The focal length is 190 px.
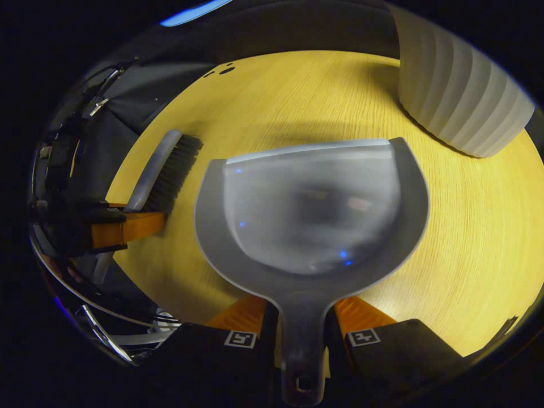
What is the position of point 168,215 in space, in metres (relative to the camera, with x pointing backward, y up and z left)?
(-0.216, -0.016, 0.141)

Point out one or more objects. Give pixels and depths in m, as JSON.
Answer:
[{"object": "dustpan", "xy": [310, 209], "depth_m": 0.154}]

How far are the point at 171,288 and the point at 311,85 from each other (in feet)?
1.261

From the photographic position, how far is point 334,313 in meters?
0.085

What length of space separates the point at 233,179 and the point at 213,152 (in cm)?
7.2

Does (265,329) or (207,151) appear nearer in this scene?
(265,329)

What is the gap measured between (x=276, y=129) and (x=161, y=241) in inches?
8.69

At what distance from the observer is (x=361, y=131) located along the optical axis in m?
0.172

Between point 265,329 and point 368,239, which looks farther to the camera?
point 368,239

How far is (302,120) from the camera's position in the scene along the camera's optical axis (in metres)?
0.197

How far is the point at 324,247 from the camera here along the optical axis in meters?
0.140

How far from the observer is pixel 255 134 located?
21.0 centimetres

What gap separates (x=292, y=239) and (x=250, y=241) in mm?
39

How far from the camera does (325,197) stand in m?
0.153

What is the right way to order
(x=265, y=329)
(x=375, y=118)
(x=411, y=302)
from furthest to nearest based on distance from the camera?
(x=375, y=118)
(x=411, y=302)
(x=265, y=329)

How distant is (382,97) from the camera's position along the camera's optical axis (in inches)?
7.19

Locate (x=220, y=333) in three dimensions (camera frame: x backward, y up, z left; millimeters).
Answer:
(-64, -70, 28)

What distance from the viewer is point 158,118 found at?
0.359 m
